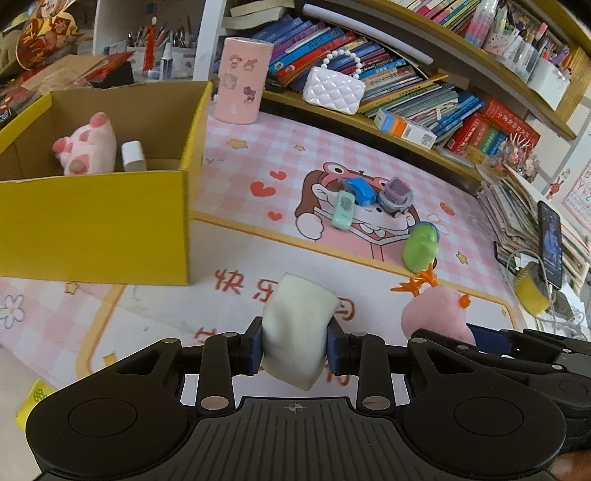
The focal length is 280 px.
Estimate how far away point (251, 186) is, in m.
0.352
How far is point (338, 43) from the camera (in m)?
0.480
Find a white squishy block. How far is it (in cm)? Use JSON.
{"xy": [297, 328], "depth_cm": 13.2}
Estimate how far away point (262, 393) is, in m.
0.190
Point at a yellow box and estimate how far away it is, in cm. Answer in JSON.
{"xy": [96, 226], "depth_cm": 15.6}
